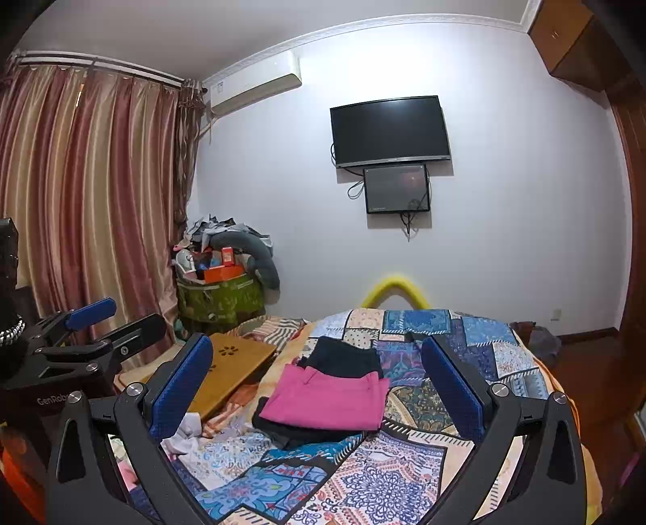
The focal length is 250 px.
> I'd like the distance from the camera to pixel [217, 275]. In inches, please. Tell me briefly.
In camera coordinates, pixel [217, 275] has a depth of 62.1 inches.
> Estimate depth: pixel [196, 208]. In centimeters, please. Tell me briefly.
Pixel [196, 208] has a depth from the camera of 215.1 centimeters.
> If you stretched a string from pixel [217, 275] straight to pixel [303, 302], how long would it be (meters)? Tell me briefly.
Between pixel [217, 275] and pixel [303, 302], the distance is 0.679 meters.
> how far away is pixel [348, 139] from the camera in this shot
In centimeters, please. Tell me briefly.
Pixel [348, 139] is at a depth of 145.7 centimeters.
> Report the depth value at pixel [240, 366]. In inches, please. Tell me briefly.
Along the camera's viewing axis, pixel [240, 366] is 31.6 inches out.
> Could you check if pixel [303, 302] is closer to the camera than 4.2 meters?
yes
